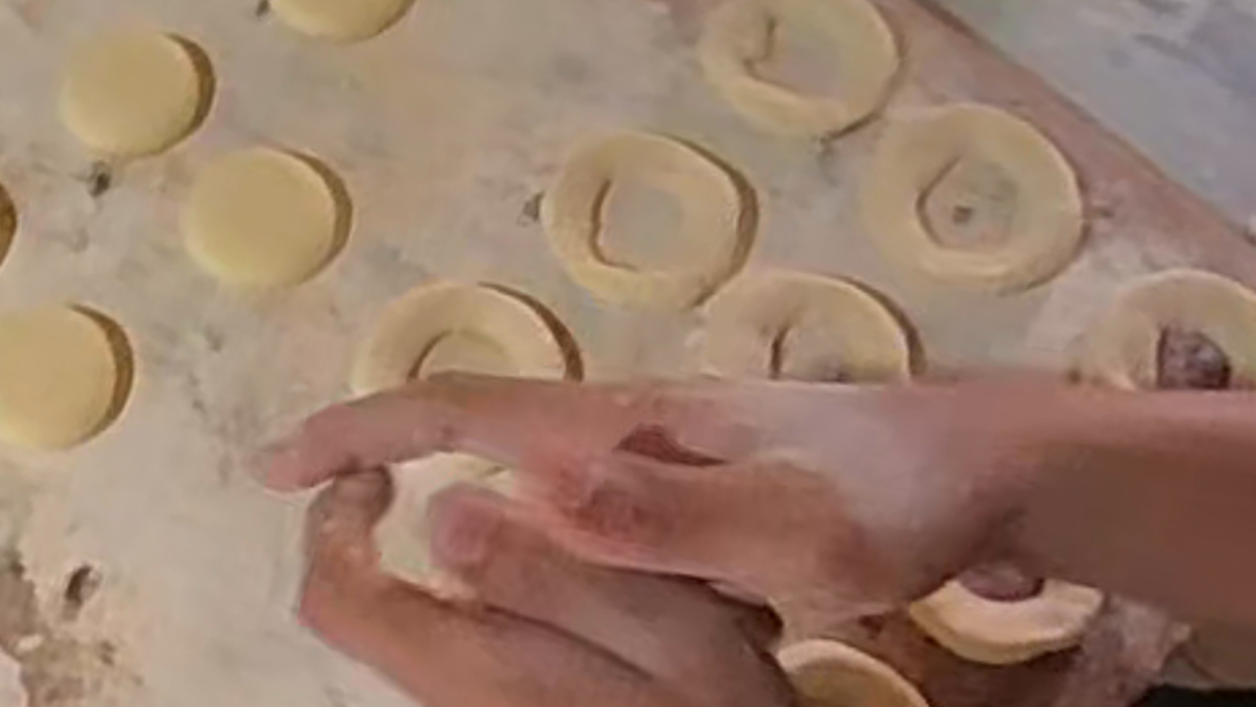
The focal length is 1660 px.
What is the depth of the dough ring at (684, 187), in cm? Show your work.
Opposite edges: (540, 220), (755, 220)
Real size ≈ 7.3 cm
Apparent size = 755 − 540 = 215 px
Distance = focal length × real size / apparent size = 1660 × 7.3 / 215 = 56.4 cm
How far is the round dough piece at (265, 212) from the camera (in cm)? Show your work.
Opposite edges: (180, 220), (349, 220)
Real size ≈ 5.8 cm
Apparent size = 349 − 180 = 169 px
Distance = focal length × real size / apparent size = 1660 × 5.8 / 169 = 57.0 cm
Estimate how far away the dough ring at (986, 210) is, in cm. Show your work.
Opposite edges: (858, 200), (1085, 200)
Real size ≈ 7.6 cm
Apparent size = 1085 − 858 = 227 px
Distance = focal length × real size / apparent size = 1660 × 7.6 / 227 = 55.6 cm
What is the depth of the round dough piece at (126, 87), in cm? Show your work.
Opposite edges: (59, 95), (211, 95)
Real size ≈ 5.5 cm
Apparent size = 211 − 59 = 152 px
Distance = focal length × real size / apparent size = 1660 × 5.5 / 152 = 60.1 cm
